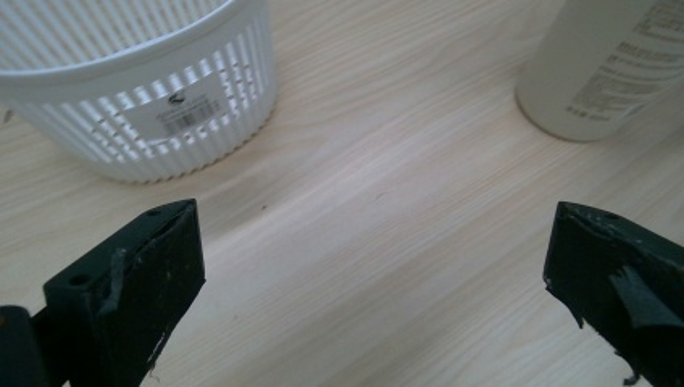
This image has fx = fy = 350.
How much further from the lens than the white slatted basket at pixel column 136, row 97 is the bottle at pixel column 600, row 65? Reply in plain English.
The offset in depth of the bottle at pixel column 600, row 65 relative to the white slatted basket at pixel column 136, row 97 is 4.0 centimeters.
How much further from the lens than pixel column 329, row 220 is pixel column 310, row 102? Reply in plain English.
The offset in depth of pixel column 310, row 102 relative to pixel column 329, row 220 is 4.7 centimeters.
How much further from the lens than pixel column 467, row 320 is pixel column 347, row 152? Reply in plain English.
The offset in depth of pixel column 347, row 152 relative to pixel column 467, row 320 is 5.3 centimeters.
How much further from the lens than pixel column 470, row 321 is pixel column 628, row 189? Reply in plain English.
The offset in depth of pixel column 628, row 189 relative to pixel column 470, row 321 is 4.2 centimeters.
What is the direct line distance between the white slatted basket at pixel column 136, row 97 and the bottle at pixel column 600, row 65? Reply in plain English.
The estimated distance from the bottle at pixel column 600, row 65 to the white slatted basket at pixel column 136, row 97 is 25.4 centimeters.
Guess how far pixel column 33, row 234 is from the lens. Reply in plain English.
Pixel column 33, row 234 is at a depth of 21.3 centimeters.
